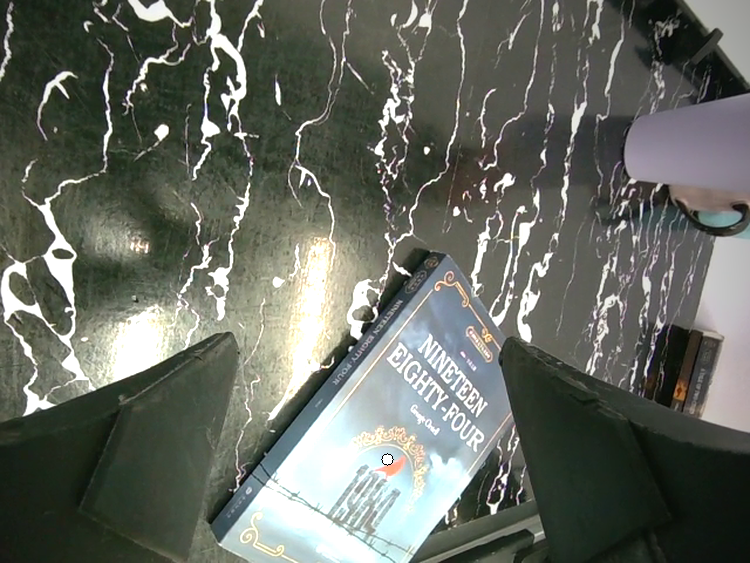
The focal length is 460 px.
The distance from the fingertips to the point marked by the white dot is 6.8 inches.
